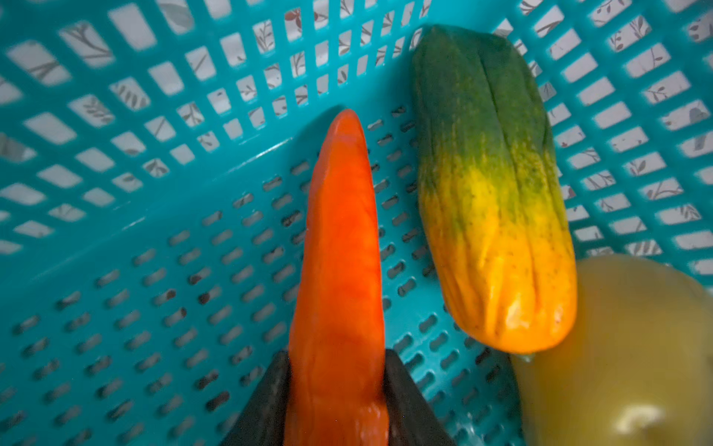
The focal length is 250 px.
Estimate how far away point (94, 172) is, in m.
0.080
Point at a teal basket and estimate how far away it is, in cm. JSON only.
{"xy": [169, 106], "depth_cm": 7.8}
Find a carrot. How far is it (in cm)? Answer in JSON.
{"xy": [338, 412], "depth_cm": 6.6}
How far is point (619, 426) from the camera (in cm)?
7.6
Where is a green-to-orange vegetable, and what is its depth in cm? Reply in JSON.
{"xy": [491, 206], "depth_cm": 8.2}
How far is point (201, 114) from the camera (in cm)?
8.6
